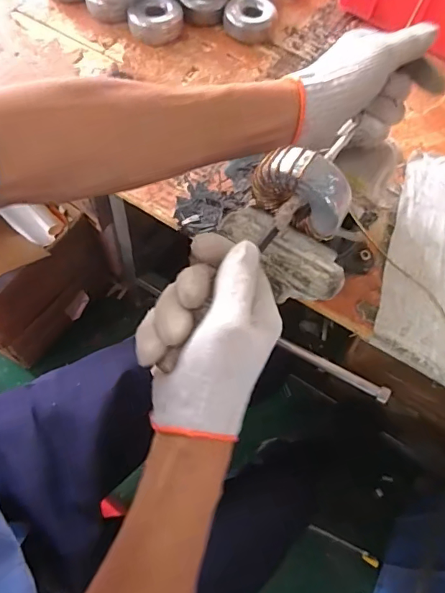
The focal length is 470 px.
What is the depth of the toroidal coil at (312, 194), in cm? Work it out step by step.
Edges: (258, 164), (346, 215)
True size ≈ 7.8 cm
Size in the image = √((346 − 258)² + (215 − 164)²) = 102 px
Depth = focal length × true size ÷ size in the image = 470 × 7.8 ÷ 102 = 35.9 cm
